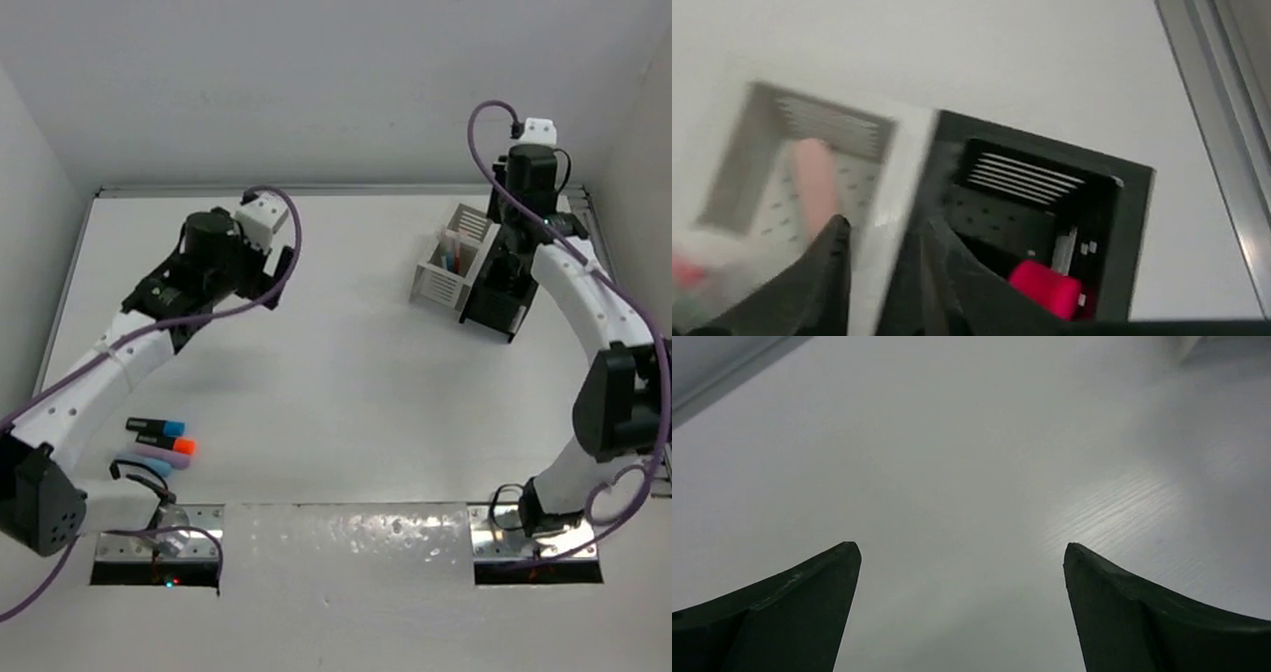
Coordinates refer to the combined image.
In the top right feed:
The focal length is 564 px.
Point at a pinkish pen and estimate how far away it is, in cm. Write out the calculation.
Position in the image: (809, 185)
Opposite edges: (796, 192), (837, 186)
Size in pixels = √((837 - 796)² + (192 - 186)²) = 41 px
Physical size ≈ 2.4 cm
Distance from the camera = focal length × physical size / size in pixels = 564 × 2.4 / 41 = 33.0 cm
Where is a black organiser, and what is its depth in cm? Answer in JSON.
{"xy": [1037, 182], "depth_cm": 30.3}
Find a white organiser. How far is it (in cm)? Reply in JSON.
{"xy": [781, 153], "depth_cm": 36.4}
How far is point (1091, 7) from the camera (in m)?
0.429
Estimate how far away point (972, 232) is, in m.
0.354
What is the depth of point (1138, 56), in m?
0.419
